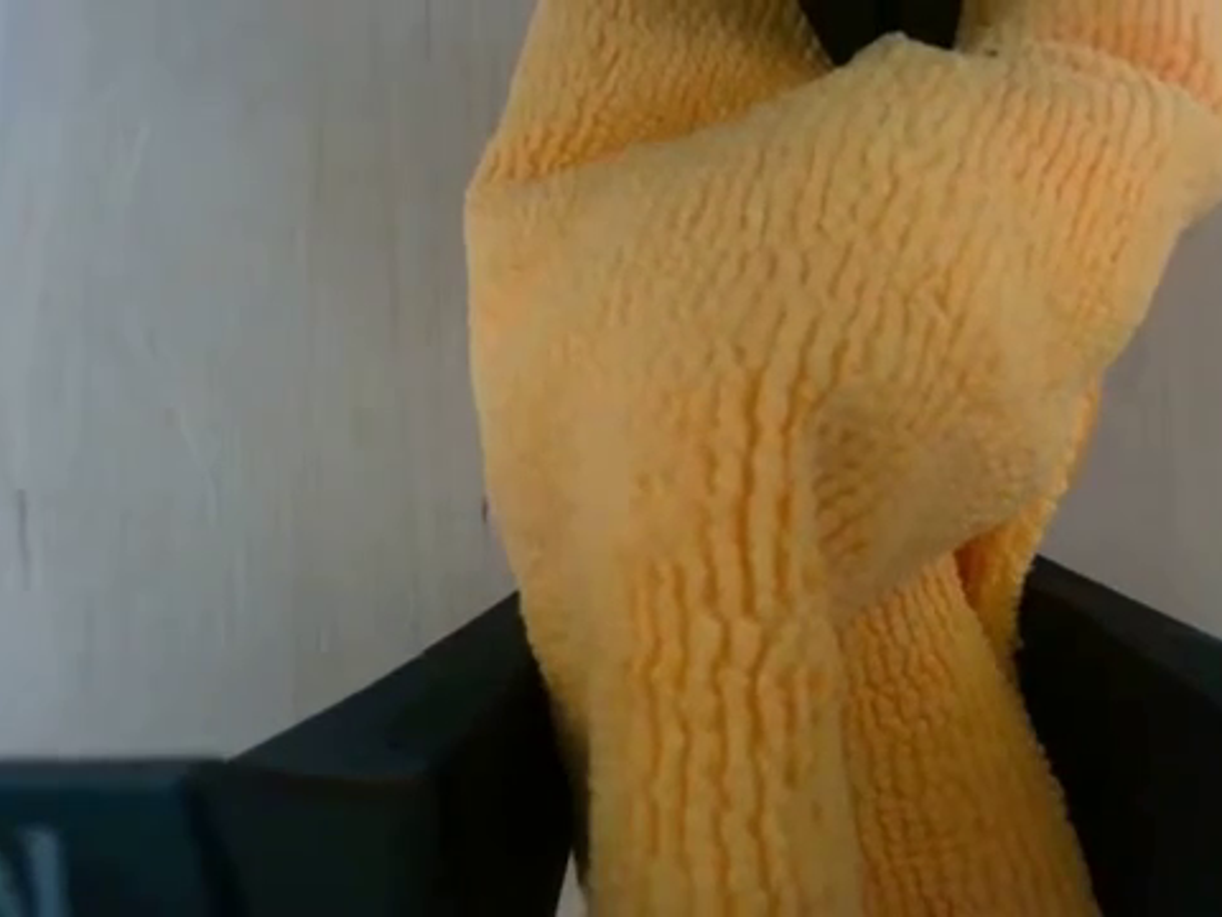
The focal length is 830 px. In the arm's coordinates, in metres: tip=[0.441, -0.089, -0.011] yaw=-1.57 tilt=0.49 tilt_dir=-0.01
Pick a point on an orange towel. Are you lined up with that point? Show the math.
Orange towel: at (815, 268)
Going straight down, the gripper lands at: (783, 604)
Offset right in the image ≈ -0.001 m
Offset up in the image ≈ 0.030 m
Image right, in the arm's axes = (cos(yaw), sin(yaw)) = (cos(-1.57), sin(-1.57)) = (0.001, -1.000)
Image up, in the arm's axes = (-sin(yaw), cos(yaw)) = (1.000, 0.001)
Move = offset right × image right + offset up × image up = -0.001 × (0.001, -1.000) + 0.030 × (1.000, 0.001) = (0.030, 0.001) m
New position = tip + move = (0.441, -0.089) + (0.030, 0.001) = (0.471, -0.088) m
Length of the move = √(0.030² + 0.001²) = 0.030 m
Lined up (within 0.02 m)? 0.030 ≥ 0.02, so no
